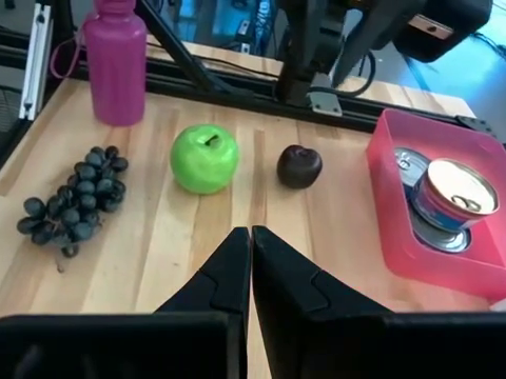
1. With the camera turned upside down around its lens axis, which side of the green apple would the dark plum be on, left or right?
left
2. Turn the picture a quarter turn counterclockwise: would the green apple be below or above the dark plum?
below
